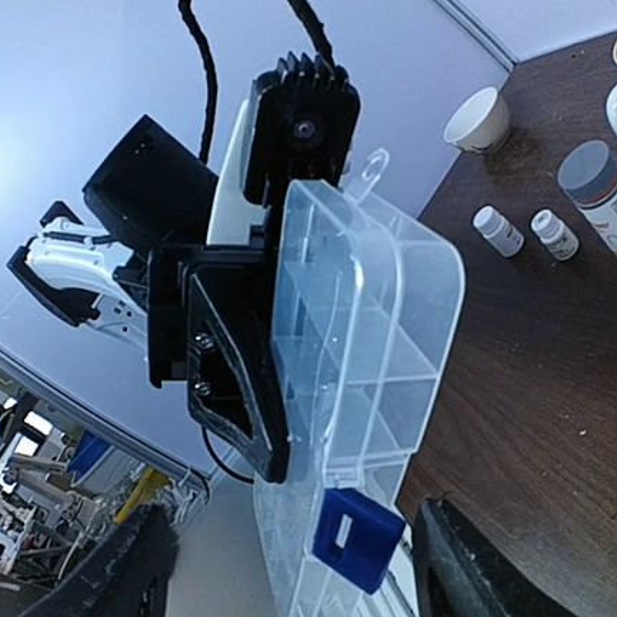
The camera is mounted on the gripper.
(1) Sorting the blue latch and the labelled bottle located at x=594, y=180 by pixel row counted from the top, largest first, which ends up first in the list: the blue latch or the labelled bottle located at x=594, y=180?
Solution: the blue latch
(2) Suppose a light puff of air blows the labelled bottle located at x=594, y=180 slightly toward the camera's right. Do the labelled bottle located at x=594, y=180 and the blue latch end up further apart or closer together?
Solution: further apart
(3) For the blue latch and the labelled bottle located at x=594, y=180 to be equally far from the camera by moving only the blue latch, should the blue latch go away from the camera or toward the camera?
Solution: away from the camera
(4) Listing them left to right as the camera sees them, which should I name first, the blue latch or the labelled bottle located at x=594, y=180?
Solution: the blue latch
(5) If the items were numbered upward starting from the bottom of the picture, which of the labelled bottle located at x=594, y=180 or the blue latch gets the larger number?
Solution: the labelled bottle
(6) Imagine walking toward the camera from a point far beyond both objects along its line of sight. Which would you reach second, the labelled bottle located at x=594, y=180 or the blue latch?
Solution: the blue latch
